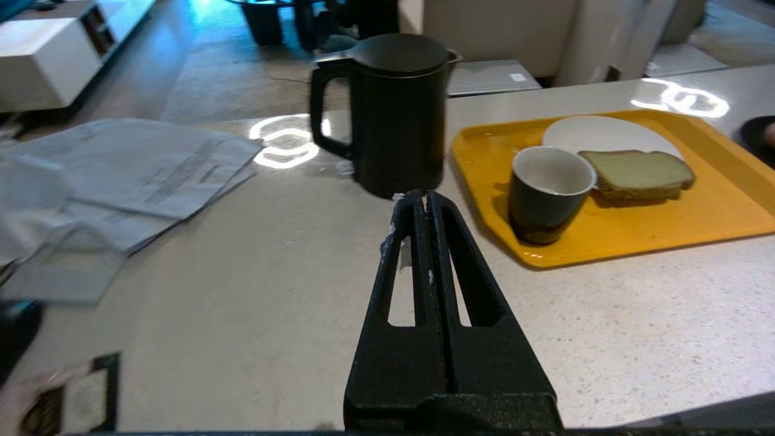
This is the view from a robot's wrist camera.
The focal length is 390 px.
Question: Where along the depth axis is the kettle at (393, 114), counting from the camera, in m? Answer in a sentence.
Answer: The kettle at (393, 114) lies at roughly 0.489 m from the camera.

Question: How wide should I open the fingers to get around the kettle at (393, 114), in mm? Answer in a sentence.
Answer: The true width of the kettle at (393, 114) is 182 mm.

